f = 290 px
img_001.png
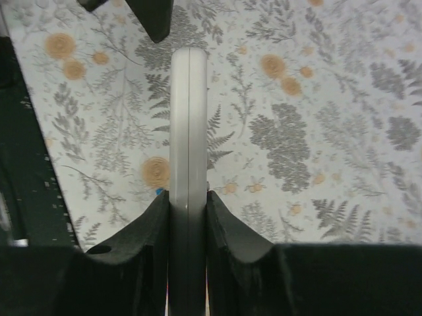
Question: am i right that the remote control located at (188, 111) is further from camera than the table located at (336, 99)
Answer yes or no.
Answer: no

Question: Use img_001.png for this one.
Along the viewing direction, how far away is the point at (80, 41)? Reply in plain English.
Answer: The distance from the camera to the point at (80, 41) comes out to 14.8 inches.

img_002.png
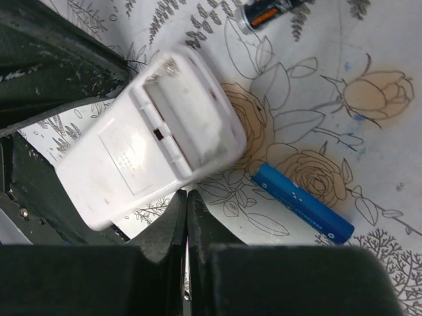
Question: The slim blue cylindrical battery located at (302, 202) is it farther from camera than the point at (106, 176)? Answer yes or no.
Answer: no

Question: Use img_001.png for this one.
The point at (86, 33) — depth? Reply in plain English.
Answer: The distance from the camera to the point at (86, 33) is 15.0 inches.

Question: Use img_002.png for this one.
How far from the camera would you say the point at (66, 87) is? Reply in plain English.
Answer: The camera is separated from the point at (66, 87) by 4.8 inches.

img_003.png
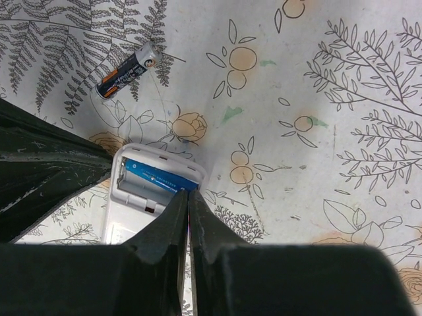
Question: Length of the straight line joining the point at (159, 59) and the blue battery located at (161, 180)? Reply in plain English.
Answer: The segment joining the point at (159, 59) and the blue battery located at (161, 180) has a length of 2.5 inches.

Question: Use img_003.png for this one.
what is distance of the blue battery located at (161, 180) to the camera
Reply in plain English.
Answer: Looking through the camera, the blue battery located at (161, 180) is about 6.1 inches away.

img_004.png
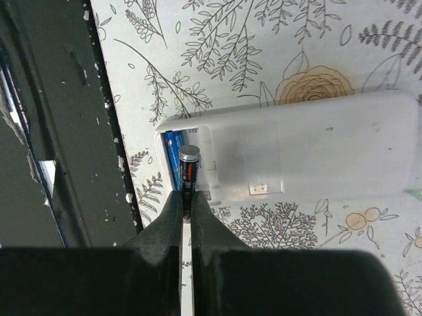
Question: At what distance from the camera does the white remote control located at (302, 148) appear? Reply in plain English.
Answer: The camera is separated from the white remote control located at (302, 148) by 5.9 inches.

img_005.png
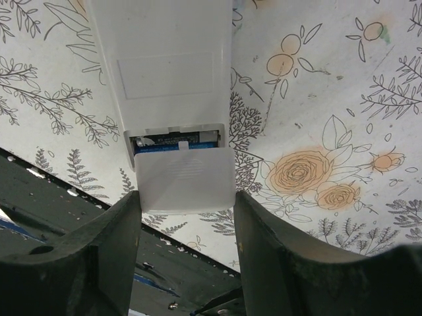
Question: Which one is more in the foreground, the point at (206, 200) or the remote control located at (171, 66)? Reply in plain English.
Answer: Comparing the point at (206, 200) and the remote control located at (171, 66), the smaller distance from the camera belongs to the remote control located at (171, 66).

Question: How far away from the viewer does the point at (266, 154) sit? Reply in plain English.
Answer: In camera coordinates, the point at (266, 154) has a depth of 6.9 inches.

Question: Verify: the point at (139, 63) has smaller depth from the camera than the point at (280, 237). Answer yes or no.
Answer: no

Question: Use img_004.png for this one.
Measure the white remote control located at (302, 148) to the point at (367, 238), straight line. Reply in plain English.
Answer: The estimated distance from the point at (367, 238) to the white remote control located at (302, 148) is 3.4 inches.

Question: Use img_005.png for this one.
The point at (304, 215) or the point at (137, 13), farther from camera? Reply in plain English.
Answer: Of the point at (304, 215) and the point at (137, 13), the one sitting further away is the point at (304, 215).

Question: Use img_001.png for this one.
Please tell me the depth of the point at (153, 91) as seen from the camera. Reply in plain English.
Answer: Relative to the camera, the point at (153, 91) sits at a depth of 15.1 inches.

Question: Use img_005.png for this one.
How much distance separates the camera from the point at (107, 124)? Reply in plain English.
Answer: The photo places the point at (107, 124) at a depth of 5.9 inches.

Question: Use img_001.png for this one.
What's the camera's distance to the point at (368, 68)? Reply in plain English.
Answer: The depth of the point at (368, 68) is 18.9 inches.

